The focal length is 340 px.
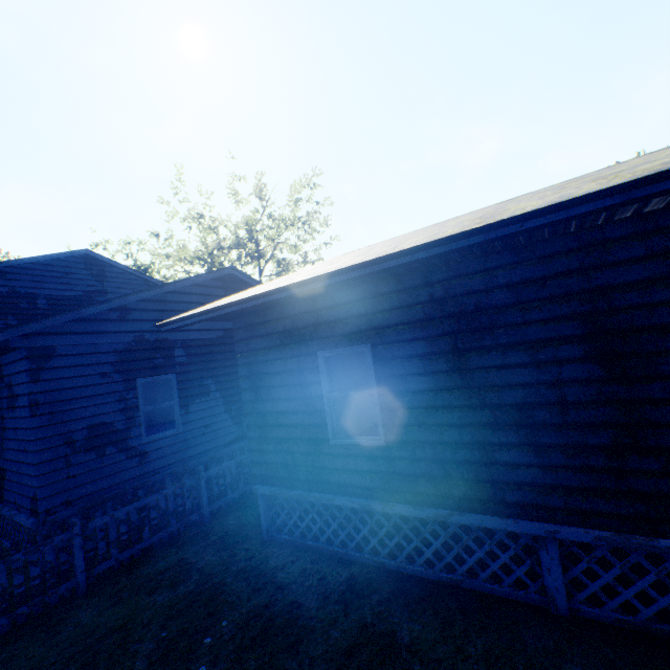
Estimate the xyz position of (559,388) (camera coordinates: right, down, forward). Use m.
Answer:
(2.66, 0.64, 3.96)

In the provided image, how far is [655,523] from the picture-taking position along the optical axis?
354 cm

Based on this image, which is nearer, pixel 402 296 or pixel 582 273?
pixel 582 273

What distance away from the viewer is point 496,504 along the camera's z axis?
4375 mm

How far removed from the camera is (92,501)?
7.21 metres

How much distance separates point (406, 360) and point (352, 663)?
12.0ft

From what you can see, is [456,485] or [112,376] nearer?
[456,485]

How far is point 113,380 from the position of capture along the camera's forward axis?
26.2 feet

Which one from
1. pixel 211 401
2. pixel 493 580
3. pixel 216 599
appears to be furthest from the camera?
pixel 211 401

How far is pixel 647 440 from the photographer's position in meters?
3.55

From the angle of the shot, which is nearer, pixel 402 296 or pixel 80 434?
pixel 402 296

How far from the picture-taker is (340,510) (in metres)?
7.51

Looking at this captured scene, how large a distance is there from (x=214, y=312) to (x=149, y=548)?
524 centimetres

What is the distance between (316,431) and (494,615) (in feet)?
11.2

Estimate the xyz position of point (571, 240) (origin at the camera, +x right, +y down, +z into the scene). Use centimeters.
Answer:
(272, -109, 385)

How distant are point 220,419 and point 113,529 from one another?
4119 mm

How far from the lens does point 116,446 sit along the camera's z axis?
7840mm

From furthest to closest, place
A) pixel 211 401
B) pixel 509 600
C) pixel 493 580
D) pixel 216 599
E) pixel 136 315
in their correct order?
pixel 211 401
pixel 136 315
pixel 216 599
pixel 493 580
pixel 509 600

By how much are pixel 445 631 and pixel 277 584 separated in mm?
2607

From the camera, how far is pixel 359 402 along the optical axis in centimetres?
1048

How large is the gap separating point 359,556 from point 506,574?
222cm

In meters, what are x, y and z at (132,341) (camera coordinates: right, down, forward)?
(-5.13, 0.17, 8.48)

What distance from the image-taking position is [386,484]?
5.23m
